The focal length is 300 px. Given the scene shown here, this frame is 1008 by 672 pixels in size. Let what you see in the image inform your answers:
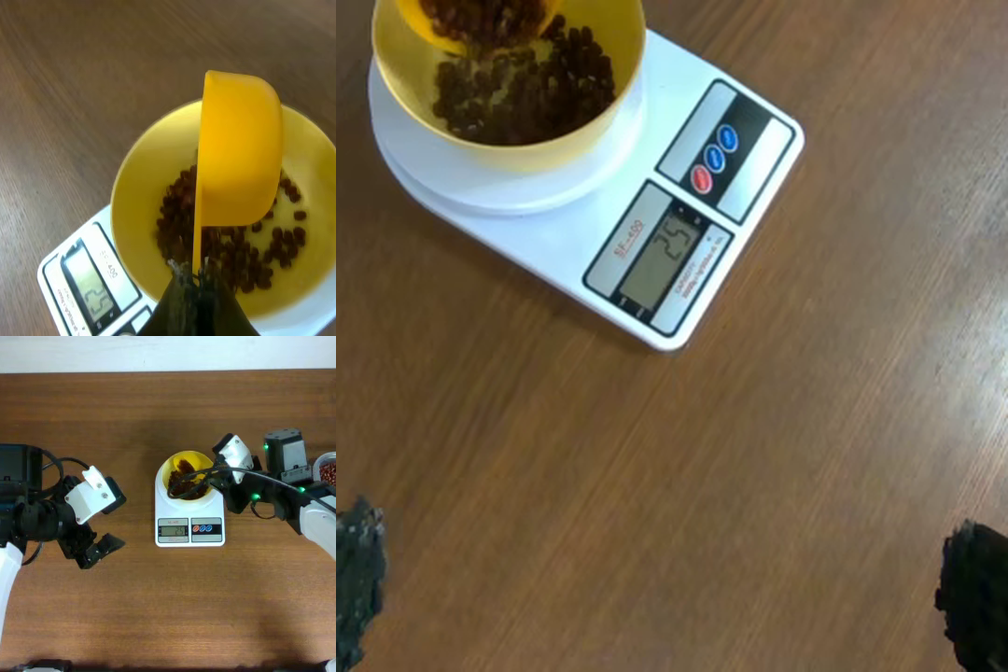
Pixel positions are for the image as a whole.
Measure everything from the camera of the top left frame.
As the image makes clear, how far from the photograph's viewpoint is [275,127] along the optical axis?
4.28 inches

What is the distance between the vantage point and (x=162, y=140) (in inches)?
7.31

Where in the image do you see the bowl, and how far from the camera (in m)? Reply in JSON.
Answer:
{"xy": [135, 177], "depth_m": 0.179}

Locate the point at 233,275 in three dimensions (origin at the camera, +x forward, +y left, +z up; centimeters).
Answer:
(16.6, -3.7, -6.0)

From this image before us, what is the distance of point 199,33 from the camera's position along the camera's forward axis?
338 mm

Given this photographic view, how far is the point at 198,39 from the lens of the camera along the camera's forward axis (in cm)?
33.3

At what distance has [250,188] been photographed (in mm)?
108

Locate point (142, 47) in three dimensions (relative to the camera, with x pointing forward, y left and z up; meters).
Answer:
(0.351, 0.028, 0.137)

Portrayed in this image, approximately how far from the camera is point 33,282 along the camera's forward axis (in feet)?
0.825

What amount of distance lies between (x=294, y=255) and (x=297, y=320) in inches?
1.34

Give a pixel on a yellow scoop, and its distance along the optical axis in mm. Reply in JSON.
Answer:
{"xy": [239, 140], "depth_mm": 108}

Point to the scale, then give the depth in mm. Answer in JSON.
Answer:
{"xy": [88, 286], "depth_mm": 217}

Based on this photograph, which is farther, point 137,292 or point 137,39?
point 137,39

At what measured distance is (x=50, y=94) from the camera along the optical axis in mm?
353

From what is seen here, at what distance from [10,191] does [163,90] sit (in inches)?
6.89

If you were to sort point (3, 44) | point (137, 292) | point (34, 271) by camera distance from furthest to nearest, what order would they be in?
point (3, 44) → point (34, 271) → point (137, 292)

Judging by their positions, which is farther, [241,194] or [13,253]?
[13,253]

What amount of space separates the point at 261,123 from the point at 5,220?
26.1 cm

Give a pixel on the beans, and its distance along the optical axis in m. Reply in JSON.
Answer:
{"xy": [182, 219], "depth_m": 0.185}

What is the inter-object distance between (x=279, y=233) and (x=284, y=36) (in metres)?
0.225

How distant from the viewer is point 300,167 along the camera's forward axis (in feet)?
0.568
